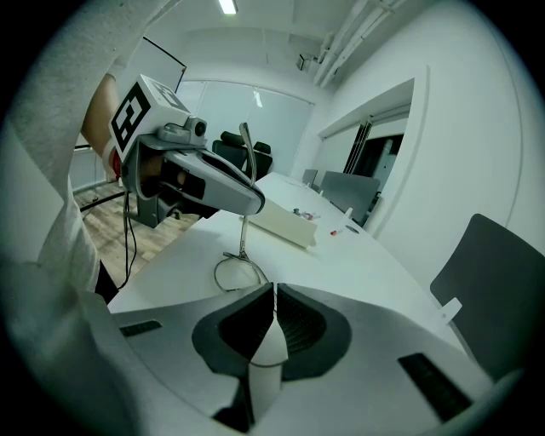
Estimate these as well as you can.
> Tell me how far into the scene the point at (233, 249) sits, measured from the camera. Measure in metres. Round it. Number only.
0.19
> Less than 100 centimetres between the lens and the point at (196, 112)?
No
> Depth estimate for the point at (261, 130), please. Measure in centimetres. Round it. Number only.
225
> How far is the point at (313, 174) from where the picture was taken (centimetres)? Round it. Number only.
168
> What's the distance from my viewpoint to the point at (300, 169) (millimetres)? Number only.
2559
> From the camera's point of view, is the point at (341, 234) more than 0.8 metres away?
No
